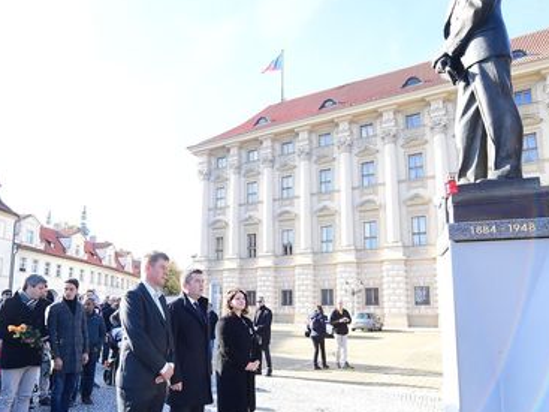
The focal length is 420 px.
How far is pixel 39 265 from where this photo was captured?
39149 mm

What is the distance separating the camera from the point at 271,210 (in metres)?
39.8

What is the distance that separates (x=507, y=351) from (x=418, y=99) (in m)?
36.6

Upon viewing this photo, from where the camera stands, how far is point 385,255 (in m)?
34.8

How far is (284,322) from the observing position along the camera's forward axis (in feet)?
120

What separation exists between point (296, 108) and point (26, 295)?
41.9 meters

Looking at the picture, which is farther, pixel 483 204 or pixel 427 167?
pixel 427 167

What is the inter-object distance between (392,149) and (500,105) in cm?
3454

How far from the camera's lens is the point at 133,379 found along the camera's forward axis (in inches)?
131

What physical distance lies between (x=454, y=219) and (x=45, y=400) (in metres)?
7.58

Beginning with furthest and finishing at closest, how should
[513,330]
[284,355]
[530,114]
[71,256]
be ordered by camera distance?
1. [71,256]
2. [530,114]
3. [284,355]
4. [513,330]

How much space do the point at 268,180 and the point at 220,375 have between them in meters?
35.9

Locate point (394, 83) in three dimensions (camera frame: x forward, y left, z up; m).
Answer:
(41.62, -10.56, 10.77)

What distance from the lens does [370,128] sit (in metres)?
38.9

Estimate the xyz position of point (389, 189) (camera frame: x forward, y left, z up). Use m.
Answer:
(36.08, -9.13, 1.07)

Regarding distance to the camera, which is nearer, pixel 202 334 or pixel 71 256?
pixel 202 334

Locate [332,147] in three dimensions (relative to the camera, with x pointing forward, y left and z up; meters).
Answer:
(39.60, -4.97, 4.92)

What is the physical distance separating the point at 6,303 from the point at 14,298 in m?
0.10

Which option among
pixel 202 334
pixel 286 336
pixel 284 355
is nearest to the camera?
pixel 202 334

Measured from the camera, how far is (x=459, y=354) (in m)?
2.88

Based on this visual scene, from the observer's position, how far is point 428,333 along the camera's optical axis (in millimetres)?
28202

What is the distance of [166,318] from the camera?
3772 mm

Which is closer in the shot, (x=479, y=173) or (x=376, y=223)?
(x=479, y=173)
